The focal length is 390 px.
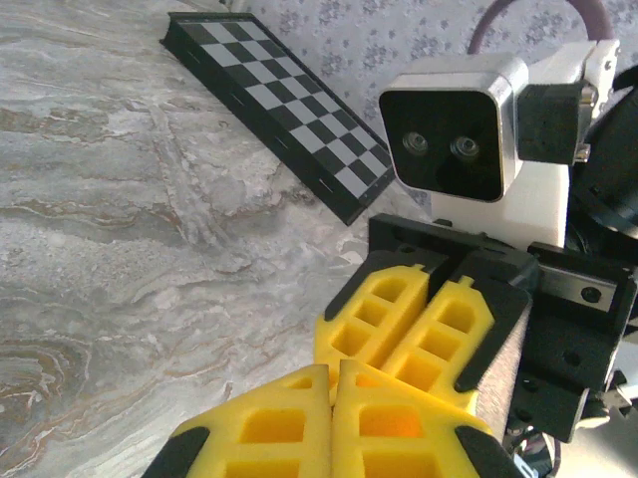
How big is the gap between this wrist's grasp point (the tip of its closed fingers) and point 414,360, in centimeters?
3.2

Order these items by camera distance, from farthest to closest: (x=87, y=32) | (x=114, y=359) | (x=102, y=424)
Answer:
1. (x=87, y=32)
2. (x=114, y=359)
3. (x=102, y=424)

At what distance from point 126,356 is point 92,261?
3.20 inches

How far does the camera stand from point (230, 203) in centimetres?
42.2

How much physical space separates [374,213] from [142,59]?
0.363 m

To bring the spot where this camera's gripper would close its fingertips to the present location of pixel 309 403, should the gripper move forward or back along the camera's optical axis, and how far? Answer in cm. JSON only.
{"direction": "back", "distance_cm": 2.2}

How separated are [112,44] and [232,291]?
344 mm

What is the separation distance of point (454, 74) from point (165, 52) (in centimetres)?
50.8

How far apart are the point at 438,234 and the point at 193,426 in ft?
0.384

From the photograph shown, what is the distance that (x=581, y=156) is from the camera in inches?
4.44

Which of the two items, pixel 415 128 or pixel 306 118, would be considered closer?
pixel 415 128

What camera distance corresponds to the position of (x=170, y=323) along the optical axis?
1.019 feet

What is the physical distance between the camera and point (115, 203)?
34.4 centimetres

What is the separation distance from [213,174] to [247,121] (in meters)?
0.117

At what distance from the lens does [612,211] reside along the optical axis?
6.80 inches

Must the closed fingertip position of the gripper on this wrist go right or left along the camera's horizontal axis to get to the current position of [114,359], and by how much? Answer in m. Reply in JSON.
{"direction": "left", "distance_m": 0.149}

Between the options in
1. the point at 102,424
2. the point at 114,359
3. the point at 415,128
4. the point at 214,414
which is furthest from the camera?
the point at 114,359

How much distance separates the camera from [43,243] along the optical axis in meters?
0.290

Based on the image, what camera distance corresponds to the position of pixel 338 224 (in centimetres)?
50.7

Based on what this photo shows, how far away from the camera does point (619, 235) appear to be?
0.185 metres

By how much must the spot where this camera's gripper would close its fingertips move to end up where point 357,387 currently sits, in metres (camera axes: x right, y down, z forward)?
(0.005, -0.006, -0.017)

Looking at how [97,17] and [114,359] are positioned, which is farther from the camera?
[97,17]

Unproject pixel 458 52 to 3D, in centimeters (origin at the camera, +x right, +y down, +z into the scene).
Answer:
(21.3, -29.8, 61.6)

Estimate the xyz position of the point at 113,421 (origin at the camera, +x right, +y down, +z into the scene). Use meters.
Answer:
(-0.137, 0.119, 0.252)

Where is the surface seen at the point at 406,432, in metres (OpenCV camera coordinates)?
(0.015, 0.036, 0.072)

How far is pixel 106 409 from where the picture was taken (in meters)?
0.253

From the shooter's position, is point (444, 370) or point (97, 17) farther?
point (97, 17)
